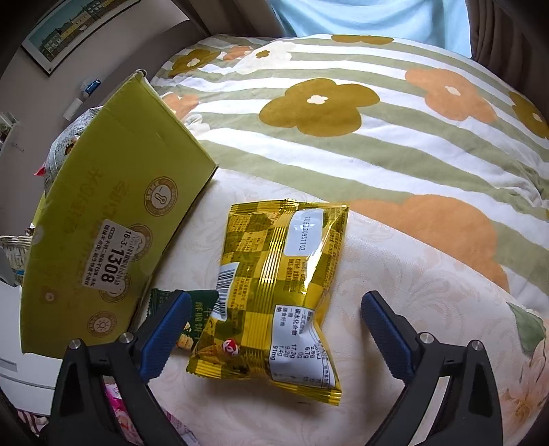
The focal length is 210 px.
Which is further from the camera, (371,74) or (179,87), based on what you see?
(179,87)

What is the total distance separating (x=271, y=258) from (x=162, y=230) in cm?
10.7

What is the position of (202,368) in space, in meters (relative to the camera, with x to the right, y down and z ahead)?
(-0.042, 0.077, 0.098)

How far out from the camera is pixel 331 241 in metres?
0.112

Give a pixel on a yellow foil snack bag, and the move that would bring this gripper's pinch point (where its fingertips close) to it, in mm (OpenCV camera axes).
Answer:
[274,292], offset (-1, -9, -33)

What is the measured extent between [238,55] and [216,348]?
46.69 inches

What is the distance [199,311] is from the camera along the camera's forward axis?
0.448ft

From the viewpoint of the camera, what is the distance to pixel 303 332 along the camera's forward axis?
84 millimetres

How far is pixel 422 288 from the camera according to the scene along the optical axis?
0.326ft

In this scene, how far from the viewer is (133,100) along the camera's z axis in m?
0.094

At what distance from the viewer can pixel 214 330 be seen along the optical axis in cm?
9.7

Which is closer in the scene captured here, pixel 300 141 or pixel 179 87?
pixel 300 141

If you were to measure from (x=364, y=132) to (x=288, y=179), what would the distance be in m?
0.199

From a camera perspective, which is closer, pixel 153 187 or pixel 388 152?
pixel 153 187

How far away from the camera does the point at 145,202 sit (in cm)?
13.5

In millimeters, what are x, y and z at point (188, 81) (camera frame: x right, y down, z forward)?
(-407, -713, 731)

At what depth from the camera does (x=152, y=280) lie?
173 mm

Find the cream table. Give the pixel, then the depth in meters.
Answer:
(411, 292), 0.101 meters

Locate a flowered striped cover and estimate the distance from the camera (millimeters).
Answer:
[343,120], 399 millimeters
